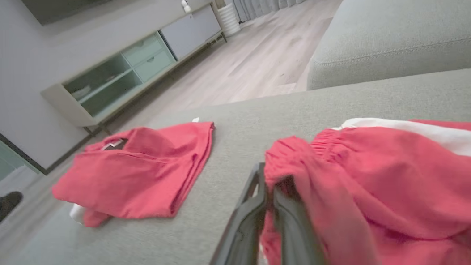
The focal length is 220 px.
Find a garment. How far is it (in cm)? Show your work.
Location: (130, 183)
Endpoints: (56, 185), (203, 166)
Apparent size = √((203 − 56)² + (185 − 166)²) = 148 px
Actual size ≈ 19.2 cm
Depth = focal length × actual size ÷ apparent size = 220 × 19.2 ÷ 148 = 28.5 cm
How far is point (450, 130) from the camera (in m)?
0.144
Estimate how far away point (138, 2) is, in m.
2.249
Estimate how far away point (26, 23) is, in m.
1.489
